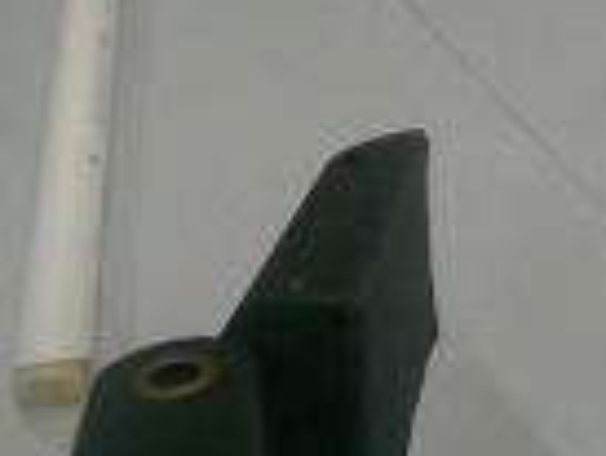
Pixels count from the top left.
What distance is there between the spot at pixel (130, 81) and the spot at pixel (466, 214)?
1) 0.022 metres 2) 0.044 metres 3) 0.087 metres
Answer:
3) 0.087 metres
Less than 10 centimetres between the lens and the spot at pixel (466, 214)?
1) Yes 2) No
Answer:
2) No
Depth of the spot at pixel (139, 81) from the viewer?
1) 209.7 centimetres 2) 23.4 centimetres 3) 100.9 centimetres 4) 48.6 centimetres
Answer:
2) 23.4 centimetres
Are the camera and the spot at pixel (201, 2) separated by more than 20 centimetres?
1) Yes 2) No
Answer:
1) Yes
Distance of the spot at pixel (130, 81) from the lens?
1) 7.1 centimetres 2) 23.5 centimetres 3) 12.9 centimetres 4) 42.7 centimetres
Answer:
2) 23.5 centimetres
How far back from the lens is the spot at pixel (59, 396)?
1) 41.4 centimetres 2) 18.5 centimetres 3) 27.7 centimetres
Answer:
2) 18.5 centimetres
